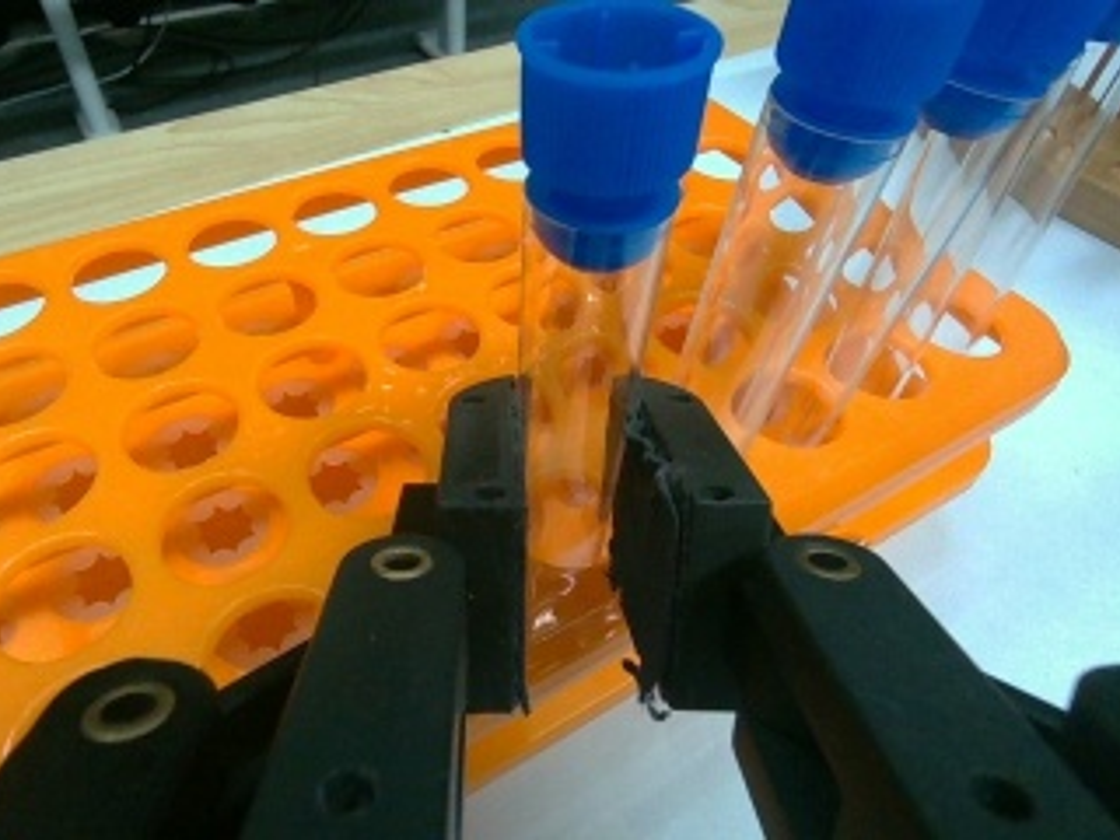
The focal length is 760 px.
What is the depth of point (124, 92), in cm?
158.3
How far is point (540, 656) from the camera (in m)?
0.09
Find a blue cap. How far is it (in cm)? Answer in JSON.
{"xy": [617, 54], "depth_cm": 6.0}
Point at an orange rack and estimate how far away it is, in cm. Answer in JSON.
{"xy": [96, 428], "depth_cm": 12.1}
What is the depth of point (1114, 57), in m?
0.11
